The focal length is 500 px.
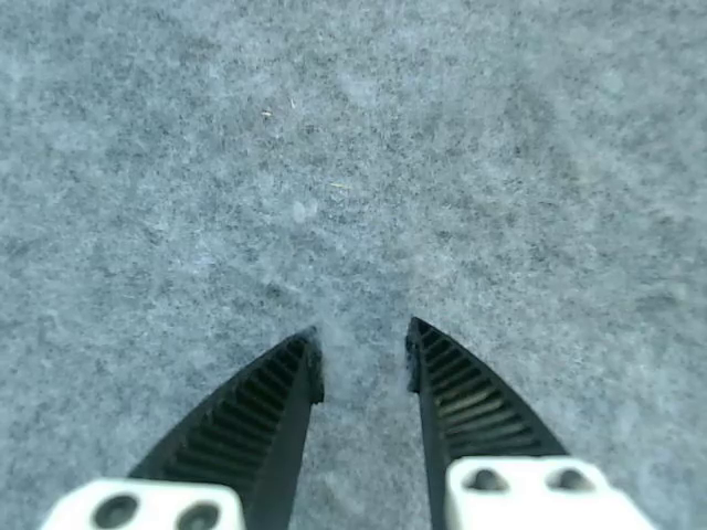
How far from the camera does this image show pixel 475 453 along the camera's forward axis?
3.13 inches

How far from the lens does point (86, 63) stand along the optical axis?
13.7 centimetres

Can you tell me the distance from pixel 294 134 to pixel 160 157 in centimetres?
3.7

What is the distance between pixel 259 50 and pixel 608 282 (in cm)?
11.1

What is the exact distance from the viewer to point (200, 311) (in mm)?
133

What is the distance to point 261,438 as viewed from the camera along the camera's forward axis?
3.64 inches

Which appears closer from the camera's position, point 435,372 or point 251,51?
point 435,372

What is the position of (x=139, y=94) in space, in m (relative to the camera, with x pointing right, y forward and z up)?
(-0.058, 0.136, 0.046)

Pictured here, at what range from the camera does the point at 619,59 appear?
0.430ft

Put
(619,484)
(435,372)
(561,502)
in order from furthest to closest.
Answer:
1. (619,484)
2. (435,372)
3. (561,502)

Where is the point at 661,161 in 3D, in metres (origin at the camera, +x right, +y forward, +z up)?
(0.080, 0.129, 0.027)

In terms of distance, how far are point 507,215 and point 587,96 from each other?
0.123 ft

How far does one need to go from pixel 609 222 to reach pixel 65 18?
0.157 metres

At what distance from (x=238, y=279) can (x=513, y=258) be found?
0.072 meters

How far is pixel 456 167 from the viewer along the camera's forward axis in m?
0.132

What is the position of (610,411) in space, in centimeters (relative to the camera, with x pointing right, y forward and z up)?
(6.5, 12.7, -3.7)

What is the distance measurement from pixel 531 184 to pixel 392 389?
0.064 m

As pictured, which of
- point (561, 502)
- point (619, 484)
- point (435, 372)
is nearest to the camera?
point (561, 502)

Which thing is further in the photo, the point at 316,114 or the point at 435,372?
the point at 316,114

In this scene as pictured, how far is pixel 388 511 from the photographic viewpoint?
0.420 ft

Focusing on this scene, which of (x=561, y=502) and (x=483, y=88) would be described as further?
(x=483, y=88)

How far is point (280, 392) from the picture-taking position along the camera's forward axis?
106 mm

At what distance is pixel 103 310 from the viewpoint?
0.439 ft
